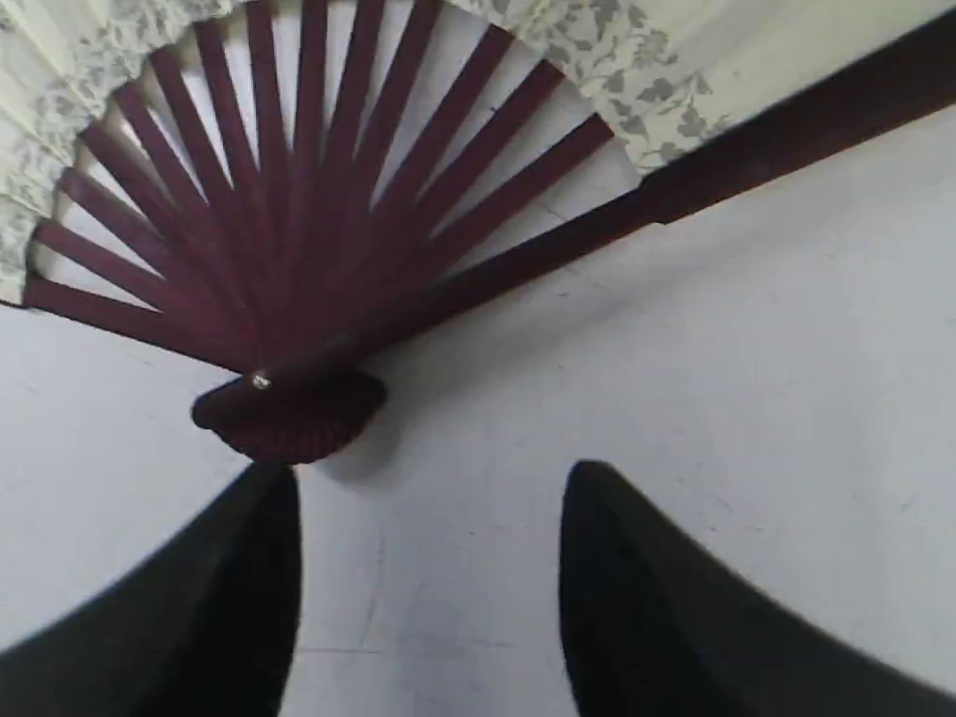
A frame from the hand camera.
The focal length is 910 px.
tool tip to the fan at 196,142, in tool frame
I need it in metres. A rough figure will do.
Answer: left by 0.07 metres; up by 0.02 metres; forward by 0.18 metres
How far away is the outer maroon rib at 117,317 from the hand's fingertips? I need it in metres. A rough figure will do.
Answer: roughly 0.21 metres
